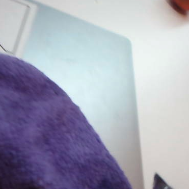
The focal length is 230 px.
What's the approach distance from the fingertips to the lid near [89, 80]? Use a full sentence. The forward offset of the lid near [89, 80] from the gripper's fingertips along the gripper's pointing direction is 6.1in.
